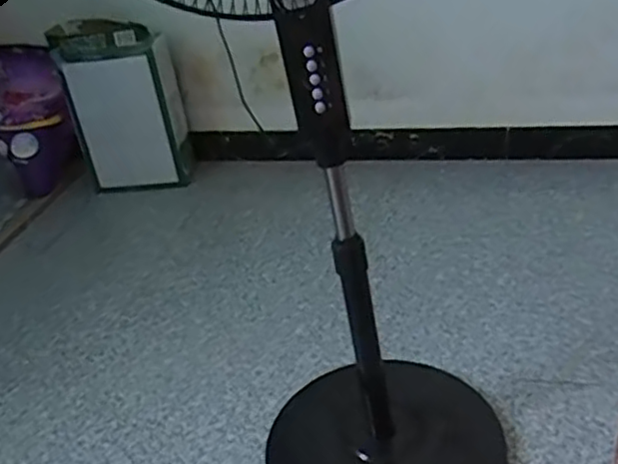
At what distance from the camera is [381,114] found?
1.715 m

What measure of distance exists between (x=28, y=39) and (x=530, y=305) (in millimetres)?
1495

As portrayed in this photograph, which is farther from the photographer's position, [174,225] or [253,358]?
[174,225]

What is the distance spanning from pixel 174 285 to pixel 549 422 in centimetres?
80.2

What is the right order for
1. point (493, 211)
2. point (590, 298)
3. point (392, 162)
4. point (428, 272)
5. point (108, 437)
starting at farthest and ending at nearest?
point (392, 162), point (493, 211), point (428, 272), point (590, 298), point (108, 437)

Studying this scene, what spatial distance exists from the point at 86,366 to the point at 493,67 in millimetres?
1111

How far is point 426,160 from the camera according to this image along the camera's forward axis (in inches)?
70.23

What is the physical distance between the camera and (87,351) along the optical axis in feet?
4.353

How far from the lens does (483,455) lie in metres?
1.184

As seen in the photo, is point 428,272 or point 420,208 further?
point 420,208

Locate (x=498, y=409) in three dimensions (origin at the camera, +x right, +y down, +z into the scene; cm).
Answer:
(30.4, 28.5, 110.1)

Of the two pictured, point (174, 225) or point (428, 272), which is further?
point (174, 225)

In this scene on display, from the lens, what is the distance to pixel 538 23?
4.968ft

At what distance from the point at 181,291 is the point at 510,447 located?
0.737m

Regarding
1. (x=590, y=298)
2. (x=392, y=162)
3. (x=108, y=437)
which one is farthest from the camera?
(x=392, y=162)

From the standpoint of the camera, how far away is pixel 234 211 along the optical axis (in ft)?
5.549

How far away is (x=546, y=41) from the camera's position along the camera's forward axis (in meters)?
1.545

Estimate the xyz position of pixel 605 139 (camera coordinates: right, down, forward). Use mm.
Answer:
(720, -225, 1660)

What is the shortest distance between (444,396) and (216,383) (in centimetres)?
40.2

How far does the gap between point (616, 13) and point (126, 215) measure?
1.256 m

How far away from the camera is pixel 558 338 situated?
48.08 inches

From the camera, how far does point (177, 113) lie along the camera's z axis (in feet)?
5.963

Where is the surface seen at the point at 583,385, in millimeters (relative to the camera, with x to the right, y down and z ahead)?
(453, 254, 1132)
